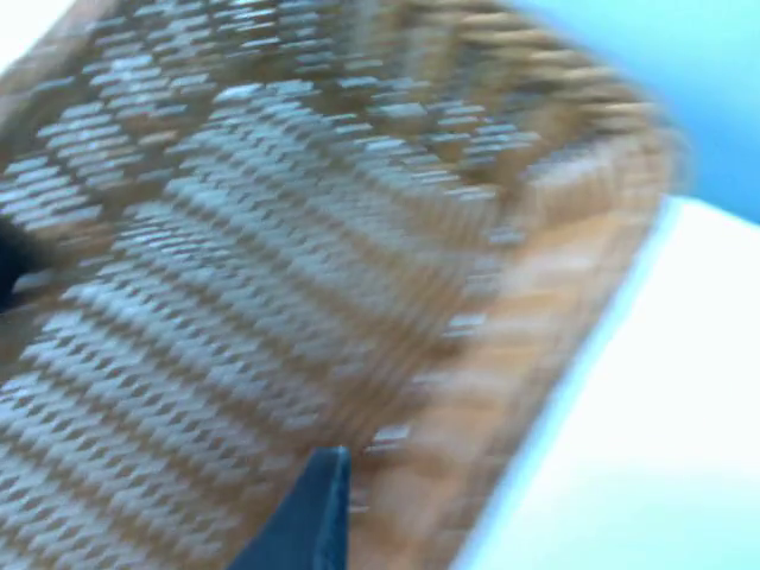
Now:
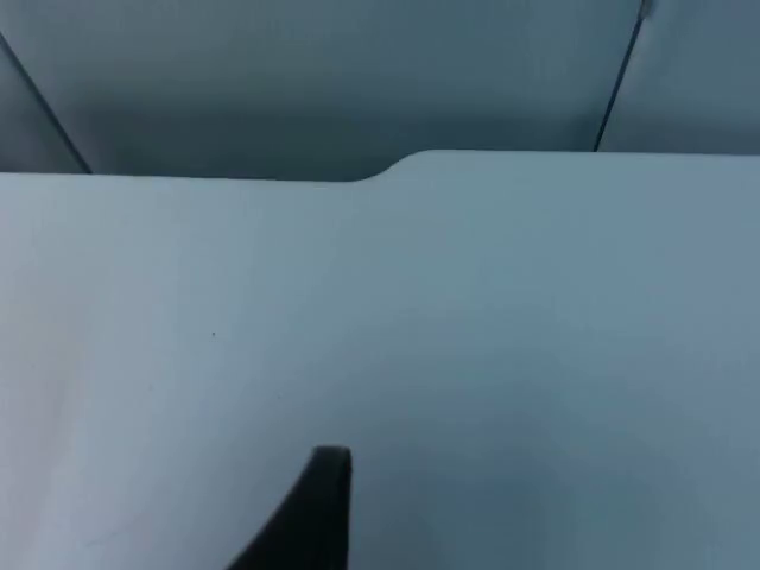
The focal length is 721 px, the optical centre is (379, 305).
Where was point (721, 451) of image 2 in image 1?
out of view
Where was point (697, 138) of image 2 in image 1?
out of view
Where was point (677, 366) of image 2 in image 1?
out of view
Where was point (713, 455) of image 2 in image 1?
out of view
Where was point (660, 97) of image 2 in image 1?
out of view
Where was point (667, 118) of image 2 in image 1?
out of view
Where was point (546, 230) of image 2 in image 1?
out of view
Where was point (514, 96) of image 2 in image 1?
out of view
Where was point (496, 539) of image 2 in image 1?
out of view
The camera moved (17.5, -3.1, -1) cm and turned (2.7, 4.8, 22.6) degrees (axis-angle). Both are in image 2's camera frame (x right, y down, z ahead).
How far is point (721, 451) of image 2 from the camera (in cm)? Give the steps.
In image 1: out of view, so can't triangulate
Estimated depth ≈ 39.9 cm
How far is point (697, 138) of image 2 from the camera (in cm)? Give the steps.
In image 1: out of view, so can't triangulate
Estimated depth ≈ 51.4 cm
